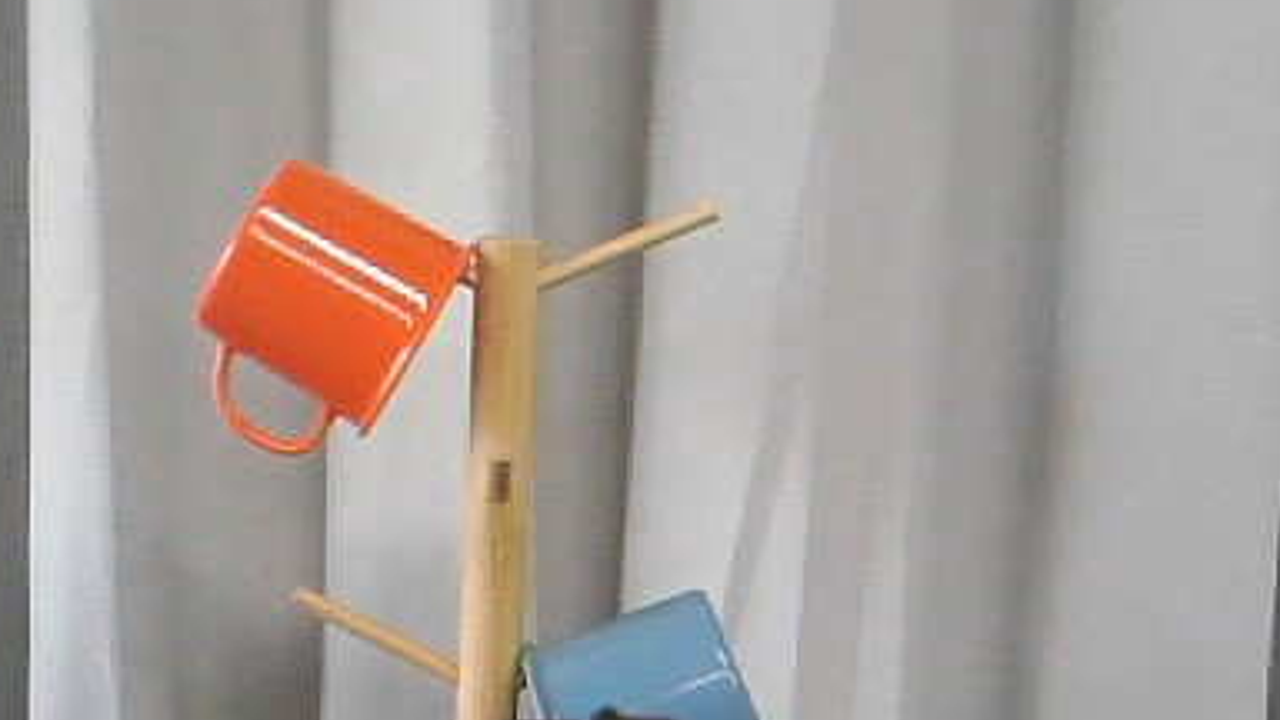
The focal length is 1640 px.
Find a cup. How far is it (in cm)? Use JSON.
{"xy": [335, 281], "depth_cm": 49.7}
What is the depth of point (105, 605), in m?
0.718
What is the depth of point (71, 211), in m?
0.674
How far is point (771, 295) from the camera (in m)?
0.660
